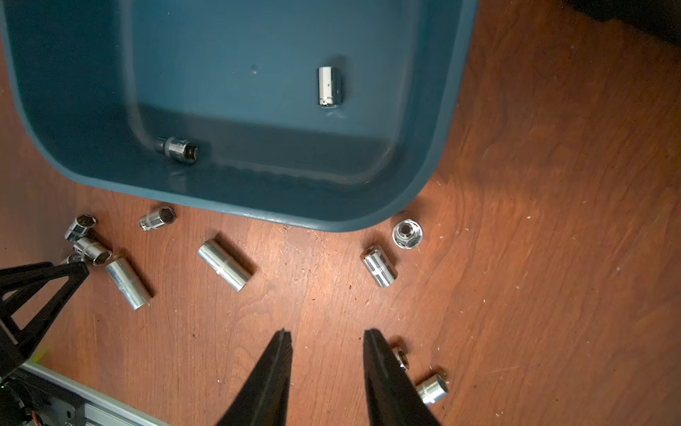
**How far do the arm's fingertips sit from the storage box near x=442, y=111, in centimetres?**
9.9cm.

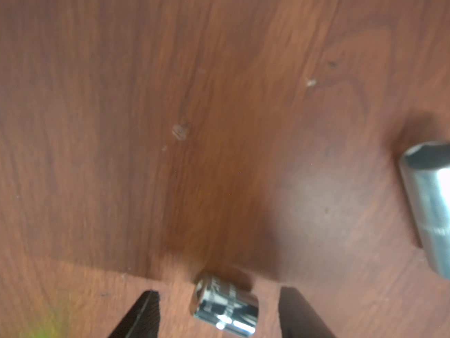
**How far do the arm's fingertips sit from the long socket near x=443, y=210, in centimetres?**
8.2cm.

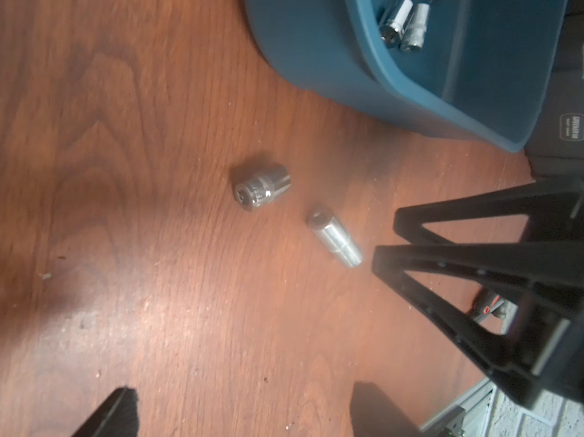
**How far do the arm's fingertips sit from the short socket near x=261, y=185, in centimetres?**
8.3cm.

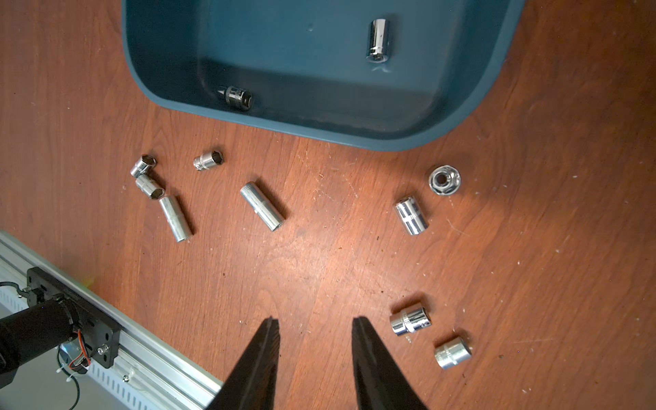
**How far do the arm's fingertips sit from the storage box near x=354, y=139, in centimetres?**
8.9cm.

